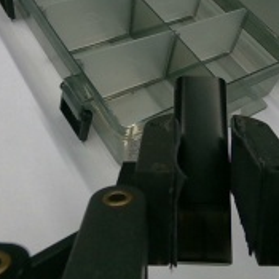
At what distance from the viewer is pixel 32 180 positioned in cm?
19.2

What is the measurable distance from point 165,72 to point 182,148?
0.496ft

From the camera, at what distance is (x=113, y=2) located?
0.228 metres

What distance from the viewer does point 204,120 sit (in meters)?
0.092

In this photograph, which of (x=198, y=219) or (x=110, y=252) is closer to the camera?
(x=110, y=252)

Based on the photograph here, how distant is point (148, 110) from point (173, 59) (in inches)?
1.43

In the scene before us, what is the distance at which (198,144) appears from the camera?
0.089m

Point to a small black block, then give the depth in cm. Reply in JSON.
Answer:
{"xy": [201, 104], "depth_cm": 9.5}

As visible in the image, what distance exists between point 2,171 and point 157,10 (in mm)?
155

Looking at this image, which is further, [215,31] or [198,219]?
[215,31]

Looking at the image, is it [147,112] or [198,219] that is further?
[147,112]

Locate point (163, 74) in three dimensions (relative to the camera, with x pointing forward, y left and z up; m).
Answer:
(0.234, -0.017, 0.045)

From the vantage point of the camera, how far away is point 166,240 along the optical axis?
74mm

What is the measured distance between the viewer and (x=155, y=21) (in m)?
0.220

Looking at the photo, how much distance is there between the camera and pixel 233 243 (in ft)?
0.599

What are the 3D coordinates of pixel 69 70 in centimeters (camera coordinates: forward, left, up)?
(19.4, 3.8, 3.8)

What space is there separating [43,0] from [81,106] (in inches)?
4.72

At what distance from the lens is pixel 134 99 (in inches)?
8.94
